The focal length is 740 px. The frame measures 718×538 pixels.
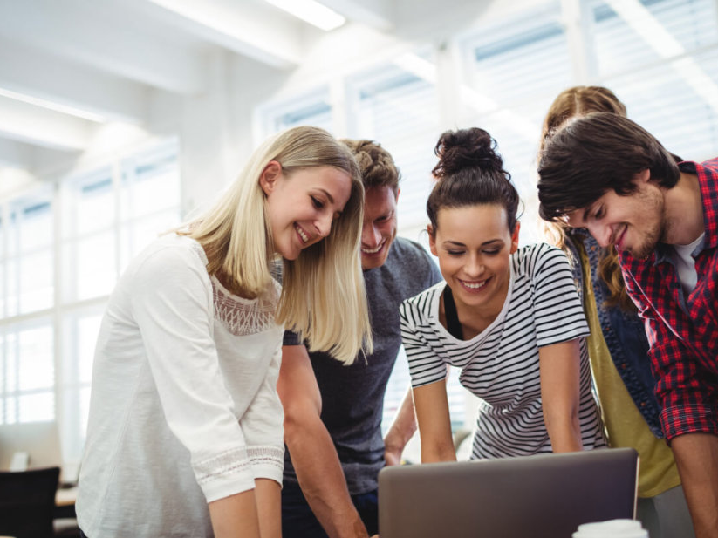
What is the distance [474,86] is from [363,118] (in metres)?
1.03

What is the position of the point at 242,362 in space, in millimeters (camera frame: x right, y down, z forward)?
(-229, 183, 1443)

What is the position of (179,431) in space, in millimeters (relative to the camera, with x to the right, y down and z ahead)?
(-281, 253, 1149)

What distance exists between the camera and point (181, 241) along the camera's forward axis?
1.29m

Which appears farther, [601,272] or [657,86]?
[657,86]

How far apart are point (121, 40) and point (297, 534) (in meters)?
4.89

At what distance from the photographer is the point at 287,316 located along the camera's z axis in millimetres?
1558

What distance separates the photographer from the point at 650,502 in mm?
1659

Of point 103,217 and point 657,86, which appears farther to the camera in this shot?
point 103,217

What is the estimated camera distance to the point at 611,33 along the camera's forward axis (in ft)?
15.6

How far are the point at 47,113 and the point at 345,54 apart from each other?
332 centimetres

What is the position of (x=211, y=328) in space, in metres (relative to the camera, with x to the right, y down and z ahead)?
(-0.26, 0.10, 1.28)

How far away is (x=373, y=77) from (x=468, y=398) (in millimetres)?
2632

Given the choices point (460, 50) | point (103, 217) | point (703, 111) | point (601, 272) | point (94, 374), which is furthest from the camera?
point (103, 217)

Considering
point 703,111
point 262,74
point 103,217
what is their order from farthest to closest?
1. point 103,217
2. point 262,74
3. point 703,111

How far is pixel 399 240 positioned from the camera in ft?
7.66

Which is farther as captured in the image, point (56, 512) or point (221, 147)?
point (221, 147)

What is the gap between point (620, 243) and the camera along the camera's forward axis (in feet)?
4.78

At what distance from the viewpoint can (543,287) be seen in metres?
1.57

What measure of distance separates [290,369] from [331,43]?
4.71m

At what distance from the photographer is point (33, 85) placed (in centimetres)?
603

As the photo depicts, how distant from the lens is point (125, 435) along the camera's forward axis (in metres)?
1.26

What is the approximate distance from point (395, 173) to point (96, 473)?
1.13 meters
